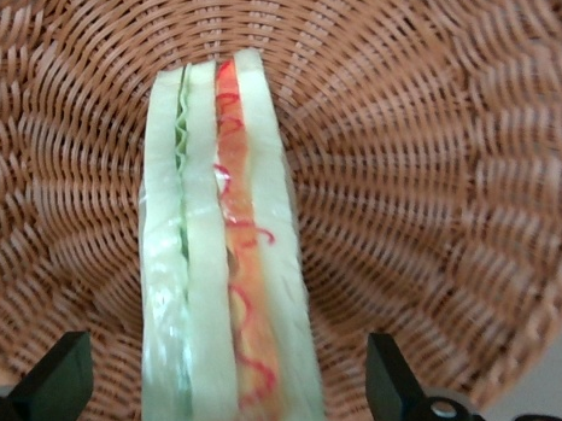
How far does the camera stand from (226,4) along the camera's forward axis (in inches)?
7.92

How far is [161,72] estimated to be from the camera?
197 mm

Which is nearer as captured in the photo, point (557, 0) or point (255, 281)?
point (255, 281)

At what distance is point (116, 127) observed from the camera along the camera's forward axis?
0.216 meters

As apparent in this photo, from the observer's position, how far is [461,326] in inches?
8.78

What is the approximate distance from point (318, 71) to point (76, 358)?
15.0 centimetres

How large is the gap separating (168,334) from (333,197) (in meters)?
0.114

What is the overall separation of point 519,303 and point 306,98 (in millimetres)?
129

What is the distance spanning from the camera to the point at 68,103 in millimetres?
210

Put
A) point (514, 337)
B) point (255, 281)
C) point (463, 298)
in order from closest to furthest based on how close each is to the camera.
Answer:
point (255, 281) < point (514, 337) < point (463, 298)

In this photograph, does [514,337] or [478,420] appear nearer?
[478,420]

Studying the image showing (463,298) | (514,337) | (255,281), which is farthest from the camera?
(463,298)

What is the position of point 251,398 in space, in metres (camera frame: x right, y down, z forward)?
(-0.008, 0.050, 0.127)

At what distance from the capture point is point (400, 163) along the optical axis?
219 millimetres

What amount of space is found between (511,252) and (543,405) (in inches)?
4.39

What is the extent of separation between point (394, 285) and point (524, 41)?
0.124 meters

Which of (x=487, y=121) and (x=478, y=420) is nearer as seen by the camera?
(x=478, y=420)

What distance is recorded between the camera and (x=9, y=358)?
0.213m

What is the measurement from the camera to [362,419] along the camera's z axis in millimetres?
230

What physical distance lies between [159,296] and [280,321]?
3.7 cm

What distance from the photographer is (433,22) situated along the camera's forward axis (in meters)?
0.202

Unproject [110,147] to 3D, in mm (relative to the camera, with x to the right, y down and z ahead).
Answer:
(-81, -30, 219)

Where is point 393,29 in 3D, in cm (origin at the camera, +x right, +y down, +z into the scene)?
(4.9, -7.9, 20.3)
